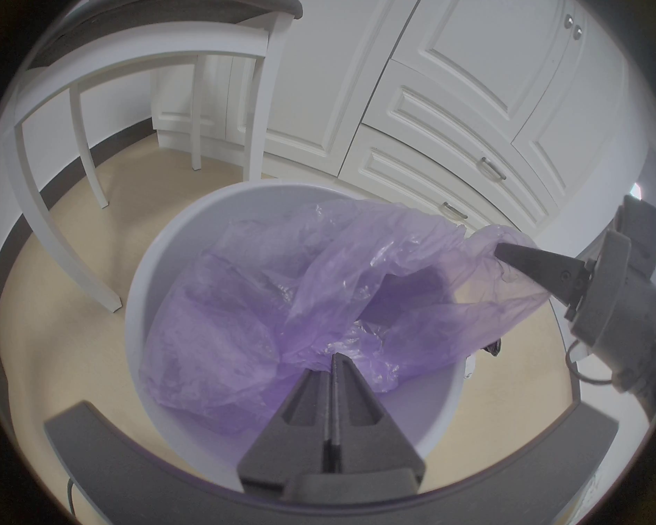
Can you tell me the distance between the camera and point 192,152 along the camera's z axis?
43.9cm

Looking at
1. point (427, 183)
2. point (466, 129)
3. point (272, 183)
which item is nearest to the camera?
point (272, 183)

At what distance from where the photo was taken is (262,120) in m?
0.220

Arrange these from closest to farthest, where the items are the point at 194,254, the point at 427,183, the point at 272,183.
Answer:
the point at 194,254
the point at 272,183
the point at 427,183

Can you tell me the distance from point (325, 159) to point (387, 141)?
189mm

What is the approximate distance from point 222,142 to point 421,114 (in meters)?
0.621

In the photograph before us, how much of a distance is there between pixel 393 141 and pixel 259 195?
446 mm

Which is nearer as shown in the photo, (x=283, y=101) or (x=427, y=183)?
(x=283, y=101)

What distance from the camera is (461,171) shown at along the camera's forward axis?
413 mm

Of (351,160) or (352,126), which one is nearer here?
(352,126)

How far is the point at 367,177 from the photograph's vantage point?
1.688 ft

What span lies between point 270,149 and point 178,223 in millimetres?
525

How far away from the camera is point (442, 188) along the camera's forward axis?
0.477 metres

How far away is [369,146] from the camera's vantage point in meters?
0.441

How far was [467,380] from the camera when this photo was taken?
34.3 centimetres

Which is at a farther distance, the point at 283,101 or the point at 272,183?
the point at 283,101

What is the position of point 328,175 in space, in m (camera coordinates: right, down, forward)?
(0.001, -0.276, 0.541)

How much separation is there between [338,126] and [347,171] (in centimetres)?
13.5

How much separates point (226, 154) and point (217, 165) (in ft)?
0.162

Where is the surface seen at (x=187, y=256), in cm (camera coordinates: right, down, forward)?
(-10.1, -0.4, 11.0)

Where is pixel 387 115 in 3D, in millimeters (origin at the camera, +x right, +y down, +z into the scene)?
(149, -373, 365)

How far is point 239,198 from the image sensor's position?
0.136 metres

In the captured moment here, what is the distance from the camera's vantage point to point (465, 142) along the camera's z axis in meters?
0.352
